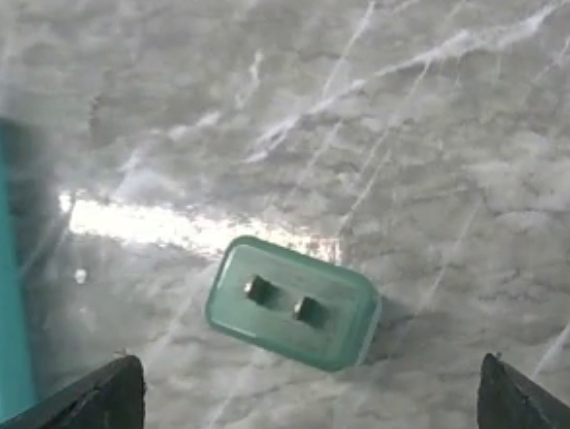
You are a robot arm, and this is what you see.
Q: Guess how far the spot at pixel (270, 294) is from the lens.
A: 19.4 cm
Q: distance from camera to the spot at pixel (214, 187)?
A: 25.2 cm
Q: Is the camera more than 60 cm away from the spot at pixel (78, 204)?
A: No
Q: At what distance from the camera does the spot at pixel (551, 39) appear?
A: 23.9 cm
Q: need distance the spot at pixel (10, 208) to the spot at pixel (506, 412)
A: 19.7 cm
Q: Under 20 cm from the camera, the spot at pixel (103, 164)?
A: No
